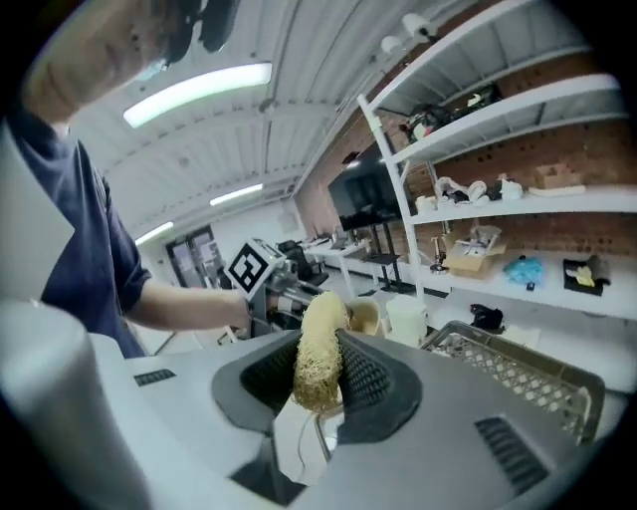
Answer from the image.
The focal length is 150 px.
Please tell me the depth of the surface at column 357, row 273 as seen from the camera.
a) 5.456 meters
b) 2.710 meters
b) 2.710 meters
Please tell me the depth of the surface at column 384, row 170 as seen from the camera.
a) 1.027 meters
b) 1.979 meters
a) 1.027 meters
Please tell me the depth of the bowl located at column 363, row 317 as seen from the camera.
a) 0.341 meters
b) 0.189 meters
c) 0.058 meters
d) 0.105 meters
b) 0.189 meters
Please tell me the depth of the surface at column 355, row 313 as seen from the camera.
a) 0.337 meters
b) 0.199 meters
b) 0.199 meters
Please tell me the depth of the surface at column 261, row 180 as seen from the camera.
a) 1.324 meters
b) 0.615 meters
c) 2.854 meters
c) 2.854 meters
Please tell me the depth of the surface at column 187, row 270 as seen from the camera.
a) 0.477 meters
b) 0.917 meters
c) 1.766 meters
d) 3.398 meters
d) 3.398 meters
